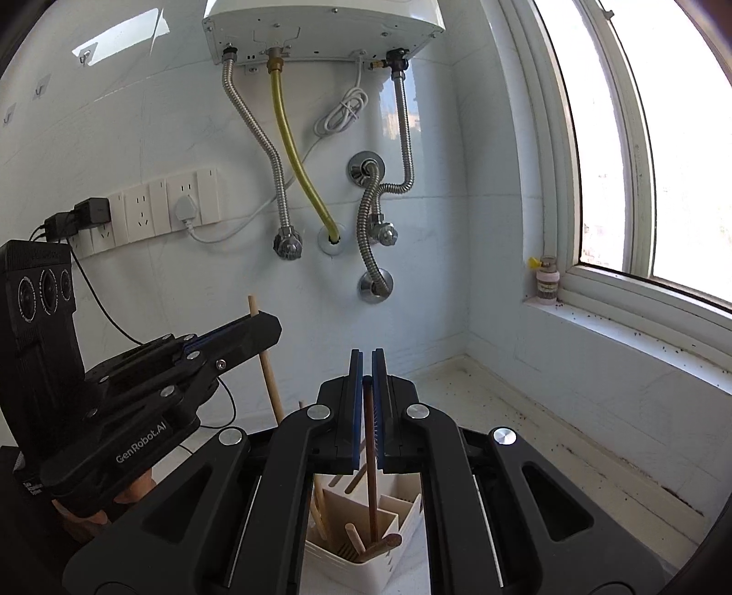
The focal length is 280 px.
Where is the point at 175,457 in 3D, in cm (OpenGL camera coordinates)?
(-36.8, -32.8, -38.4)

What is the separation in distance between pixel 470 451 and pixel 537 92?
0.564m

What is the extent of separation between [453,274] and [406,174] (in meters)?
0.243

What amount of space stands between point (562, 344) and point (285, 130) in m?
0.536

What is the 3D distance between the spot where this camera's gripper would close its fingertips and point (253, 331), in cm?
5.9

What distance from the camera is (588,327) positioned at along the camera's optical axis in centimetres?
31.8

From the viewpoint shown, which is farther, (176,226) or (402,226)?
(402,226)

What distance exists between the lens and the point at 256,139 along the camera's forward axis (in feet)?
1.141

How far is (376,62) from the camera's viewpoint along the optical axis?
1.140ft

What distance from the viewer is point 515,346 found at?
475 millimetres

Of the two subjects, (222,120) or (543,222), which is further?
(543,222)

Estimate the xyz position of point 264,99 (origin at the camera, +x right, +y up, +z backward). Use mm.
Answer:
(-160, 307, -358)

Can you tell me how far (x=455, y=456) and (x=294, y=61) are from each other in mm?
536

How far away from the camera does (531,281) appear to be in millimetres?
440

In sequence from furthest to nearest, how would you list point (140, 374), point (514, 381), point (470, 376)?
point (470, 376) → point (514, 381) → point (140, 374)

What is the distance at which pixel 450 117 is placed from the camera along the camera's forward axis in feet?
1.555

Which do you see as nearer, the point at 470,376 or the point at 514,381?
the point at 514,381

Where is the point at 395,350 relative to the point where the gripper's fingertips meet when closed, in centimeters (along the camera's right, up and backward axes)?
(6.3, -8.9, -43.2)

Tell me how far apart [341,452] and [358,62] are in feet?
1.679

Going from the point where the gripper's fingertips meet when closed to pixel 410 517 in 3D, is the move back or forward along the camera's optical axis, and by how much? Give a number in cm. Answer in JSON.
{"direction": "forward", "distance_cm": 8.5}

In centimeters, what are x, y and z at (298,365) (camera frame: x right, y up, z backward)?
(-12.0, -14.0, -49.8)

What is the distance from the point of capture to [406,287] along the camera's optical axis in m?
0.533

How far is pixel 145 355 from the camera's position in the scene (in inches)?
4.81

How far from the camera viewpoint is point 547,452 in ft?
1.112

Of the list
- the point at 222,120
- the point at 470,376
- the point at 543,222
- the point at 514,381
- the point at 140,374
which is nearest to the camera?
the point at 140,374

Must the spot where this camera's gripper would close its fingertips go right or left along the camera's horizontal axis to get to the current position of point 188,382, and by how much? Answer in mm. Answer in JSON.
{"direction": "left", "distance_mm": 73}

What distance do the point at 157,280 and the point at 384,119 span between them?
47.8 cm
